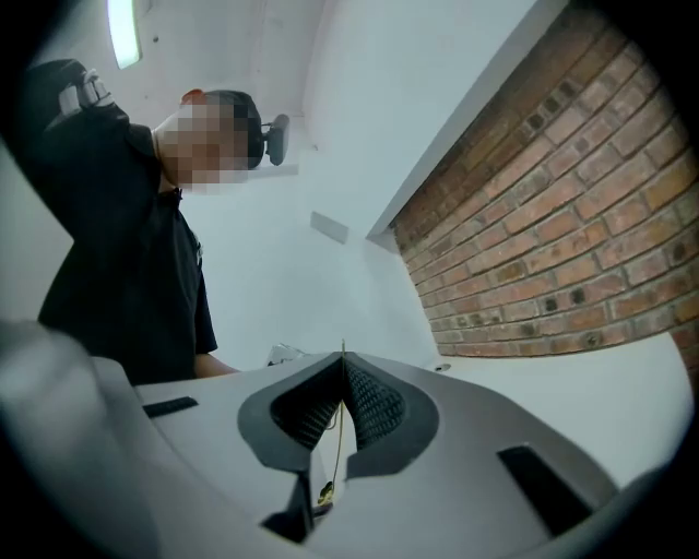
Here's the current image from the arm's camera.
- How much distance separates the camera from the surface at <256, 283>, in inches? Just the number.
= 29.3
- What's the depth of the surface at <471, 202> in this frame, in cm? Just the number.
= 42.1
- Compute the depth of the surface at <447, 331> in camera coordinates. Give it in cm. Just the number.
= 61.4
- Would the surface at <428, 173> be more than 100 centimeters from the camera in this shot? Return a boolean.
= false
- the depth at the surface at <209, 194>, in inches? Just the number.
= 33.2
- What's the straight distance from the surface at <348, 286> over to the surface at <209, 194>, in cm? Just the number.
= 110.2
